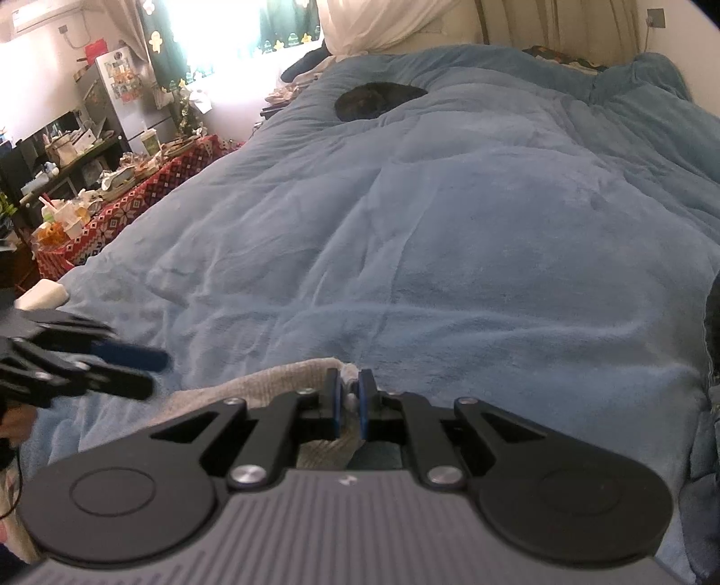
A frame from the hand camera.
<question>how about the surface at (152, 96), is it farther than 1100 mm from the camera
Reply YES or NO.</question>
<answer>YES</answer>
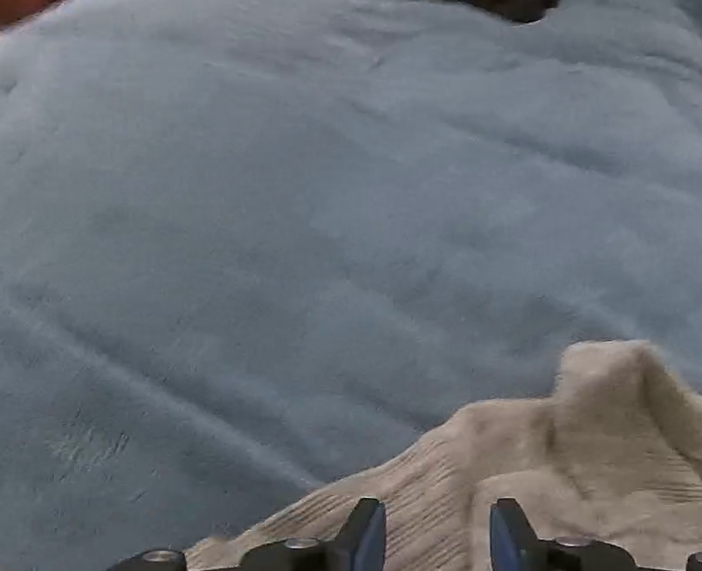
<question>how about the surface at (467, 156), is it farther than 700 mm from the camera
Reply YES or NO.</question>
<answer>NO</answer>
